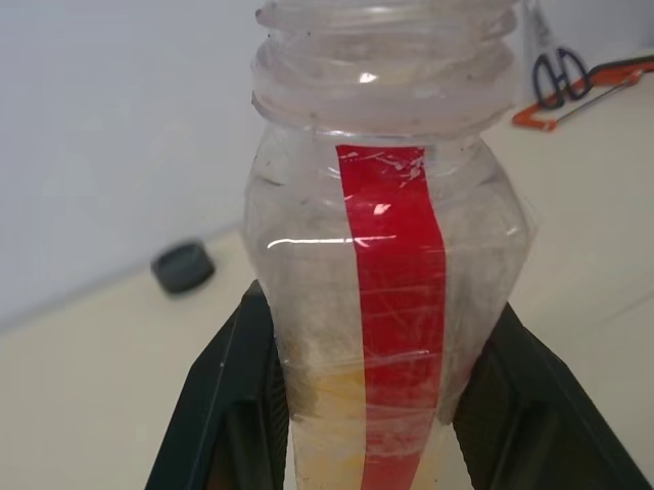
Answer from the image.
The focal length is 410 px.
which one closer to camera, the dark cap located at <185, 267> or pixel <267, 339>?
Pixel <267, 339>.
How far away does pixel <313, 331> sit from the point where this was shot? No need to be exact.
Roughly 6 centimeters.
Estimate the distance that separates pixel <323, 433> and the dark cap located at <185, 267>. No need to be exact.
Roughly 38 centimeters.
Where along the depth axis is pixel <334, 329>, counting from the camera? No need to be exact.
Roughly 6 centimeters.
